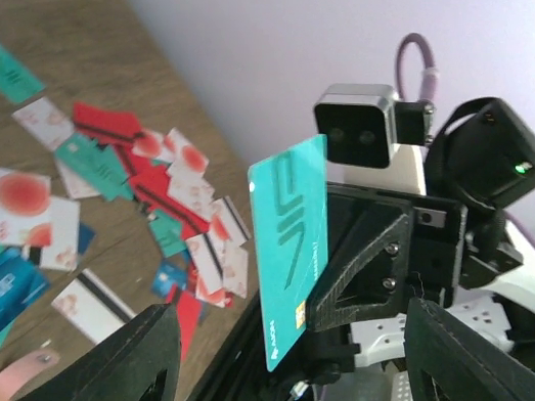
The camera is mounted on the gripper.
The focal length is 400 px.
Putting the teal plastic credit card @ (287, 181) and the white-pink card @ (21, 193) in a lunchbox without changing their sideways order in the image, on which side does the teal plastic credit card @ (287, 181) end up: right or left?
right
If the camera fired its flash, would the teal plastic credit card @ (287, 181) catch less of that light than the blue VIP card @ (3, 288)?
no
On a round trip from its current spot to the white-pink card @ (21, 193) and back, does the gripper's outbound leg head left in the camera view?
yes
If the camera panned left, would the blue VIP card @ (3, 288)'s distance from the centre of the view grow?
no
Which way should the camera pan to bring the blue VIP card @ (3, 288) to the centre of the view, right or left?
left
